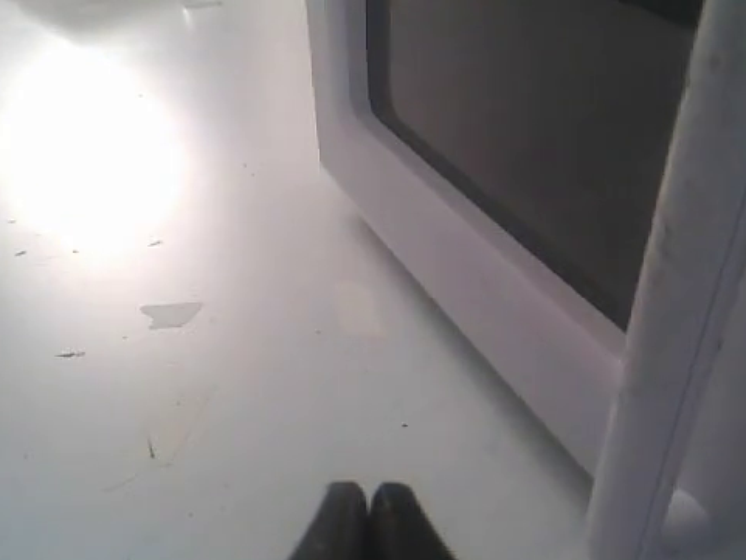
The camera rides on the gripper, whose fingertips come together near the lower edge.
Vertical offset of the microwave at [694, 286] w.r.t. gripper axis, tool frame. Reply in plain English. In the tool frame, the up-or-down offset from the tool line to the microwave at [694, 286] is 0.028 meters up.
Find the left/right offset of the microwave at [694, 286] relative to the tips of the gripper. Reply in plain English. In the left-right direction, the microwave at [694, 286] is displaced from the claw by 0.067 meters to the right.
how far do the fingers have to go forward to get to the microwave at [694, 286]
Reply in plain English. Moving straight along its axis, the tool tip reaches the level of the microwave at [694, 286] after 0.048 meters.
